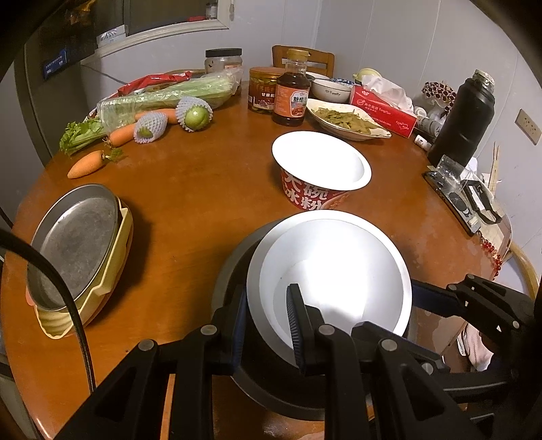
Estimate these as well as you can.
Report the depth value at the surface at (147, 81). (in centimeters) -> 29.1
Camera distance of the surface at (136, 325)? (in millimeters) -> 137
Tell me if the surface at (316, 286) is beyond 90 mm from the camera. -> yes
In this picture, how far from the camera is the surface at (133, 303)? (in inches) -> 5.8
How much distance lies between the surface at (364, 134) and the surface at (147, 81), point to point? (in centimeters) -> 45.4
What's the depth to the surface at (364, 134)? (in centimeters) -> 31.3
